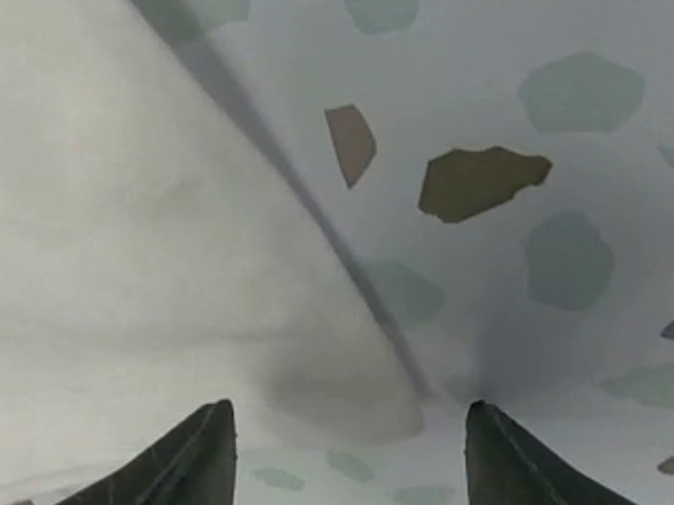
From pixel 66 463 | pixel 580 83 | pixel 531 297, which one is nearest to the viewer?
pixel 580 83

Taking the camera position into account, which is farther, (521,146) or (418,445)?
(418,445)

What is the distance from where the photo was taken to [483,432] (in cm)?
12.8

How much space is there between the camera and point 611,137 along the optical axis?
115mm

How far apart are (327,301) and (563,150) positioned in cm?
5.0

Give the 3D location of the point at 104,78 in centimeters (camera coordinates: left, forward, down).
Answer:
(3.6, 13.1, -2.7)

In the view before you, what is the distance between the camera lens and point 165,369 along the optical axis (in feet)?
0.554

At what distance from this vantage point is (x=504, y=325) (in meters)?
0.140

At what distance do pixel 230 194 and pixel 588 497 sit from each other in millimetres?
74

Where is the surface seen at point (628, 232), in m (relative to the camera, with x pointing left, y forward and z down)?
(-0.044, 0.124, -0.003)

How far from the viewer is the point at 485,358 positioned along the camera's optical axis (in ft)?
0.477

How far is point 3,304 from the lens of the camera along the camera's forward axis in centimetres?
16.9

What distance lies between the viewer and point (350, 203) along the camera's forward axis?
0.133 m

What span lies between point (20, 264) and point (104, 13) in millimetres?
59

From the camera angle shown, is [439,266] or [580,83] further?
[439,266]

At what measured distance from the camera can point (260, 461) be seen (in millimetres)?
180

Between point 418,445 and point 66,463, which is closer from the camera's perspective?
point 418,445

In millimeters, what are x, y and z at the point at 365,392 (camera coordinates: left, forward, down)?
(-6, 159, 27)

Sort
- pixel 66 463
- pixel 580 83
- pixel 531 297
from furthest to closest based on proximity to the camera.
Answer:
pixel 66 463
pixel 531 297
pixel 580 83

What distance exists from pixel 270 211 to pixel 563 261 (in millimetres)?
48

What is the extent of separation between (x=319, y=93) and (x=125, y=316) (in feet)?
0.215

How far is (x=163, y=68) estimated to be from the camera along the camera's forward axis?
12.7 centimetres

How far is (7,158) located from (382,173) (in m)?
0.066
